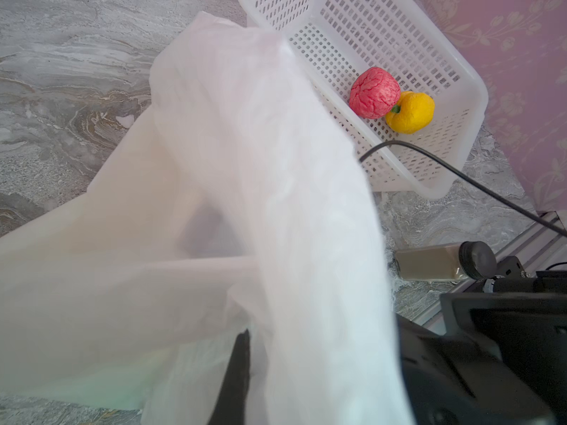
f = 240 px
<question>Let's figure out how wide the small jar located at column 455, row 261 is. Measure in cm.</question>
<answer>4.4 cm</answer>
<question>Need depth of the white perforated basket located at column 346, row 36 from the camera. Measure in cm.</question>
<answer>42.2 cm</answer>
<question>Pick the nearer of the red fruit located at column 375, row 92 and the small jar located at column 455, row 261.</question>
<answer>the small jar</answer>
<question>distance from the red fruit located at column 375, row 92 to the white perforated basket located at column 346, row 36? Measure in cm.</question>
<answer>13.3 cm</answer>
